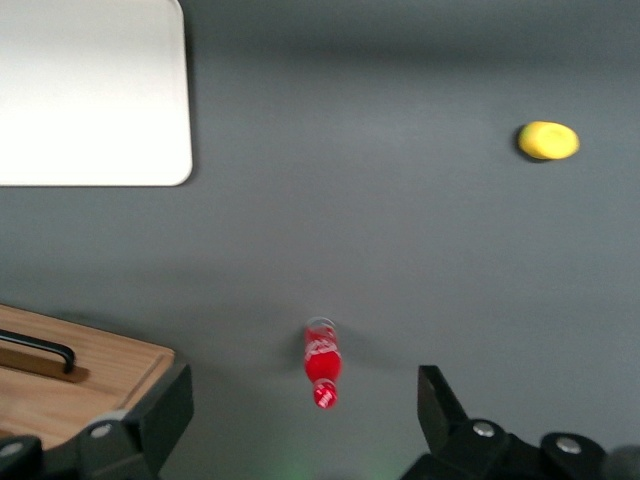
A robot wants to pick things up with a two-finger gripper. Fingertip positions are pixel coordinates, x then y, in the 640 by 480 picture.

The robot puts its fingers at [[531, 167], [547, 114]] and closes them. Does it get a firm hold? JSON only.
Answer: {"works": true}

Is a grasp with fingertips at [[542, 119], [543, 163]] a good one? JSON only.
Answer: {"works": true}

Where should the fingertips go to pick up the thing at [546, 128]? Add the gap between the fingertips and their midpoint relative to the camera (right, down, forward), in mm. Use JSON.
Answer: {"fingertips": [[539, 165], [546, 117]], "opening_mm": 73, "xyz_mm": [338, -153, 593]}

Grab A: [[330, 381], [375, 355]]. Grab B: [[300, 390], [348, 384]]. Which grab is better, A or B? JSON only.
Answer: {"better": "B", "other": "finger_hits_object"}

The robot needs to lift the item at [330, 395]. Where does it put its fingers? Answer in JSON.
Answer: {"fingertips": [[305, 377], [342, 394]]}

